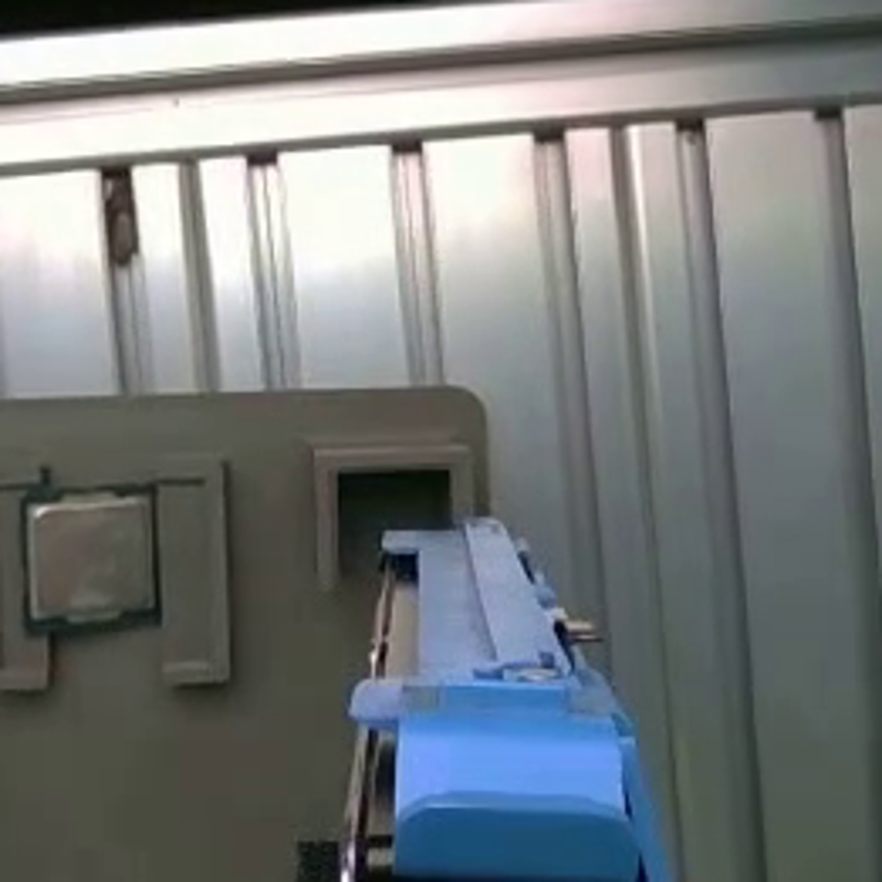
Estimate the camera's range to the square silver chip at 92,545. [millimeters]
Around 350 millimeters.
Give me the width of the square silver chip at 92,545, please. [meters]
Around 0.032 meters, I'd say.
